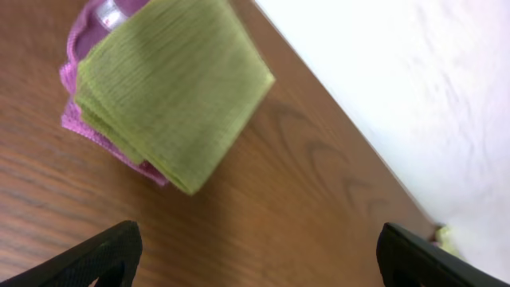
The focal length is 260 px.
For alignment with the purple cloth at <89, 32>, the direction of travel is left.
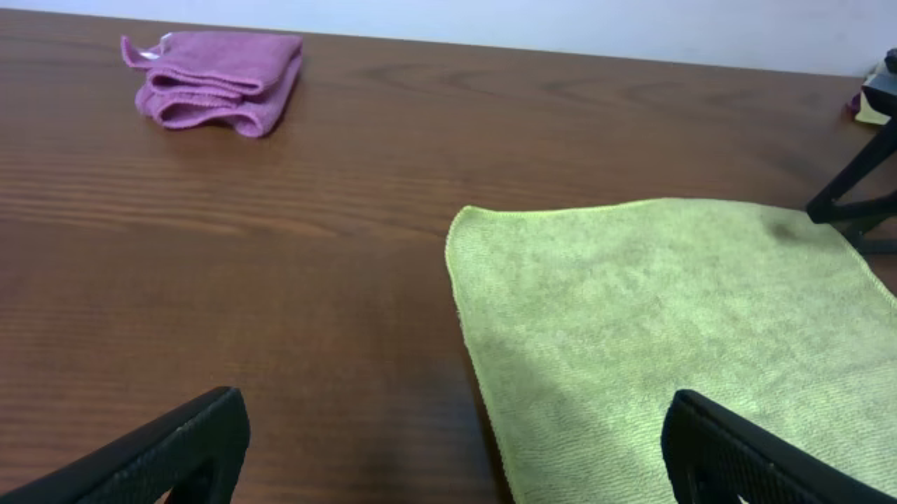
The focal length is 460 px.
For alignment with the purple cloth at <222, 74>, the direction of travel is left.
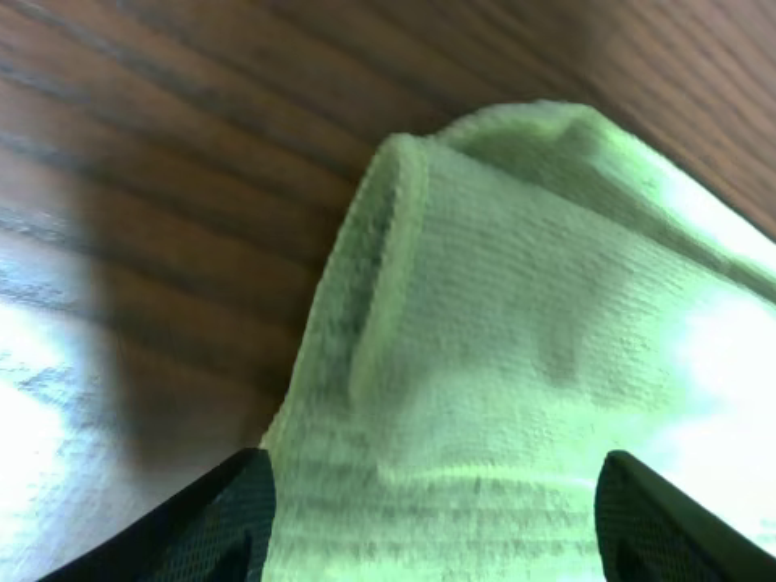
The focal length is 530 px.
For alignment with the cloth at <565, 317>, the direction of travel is right.
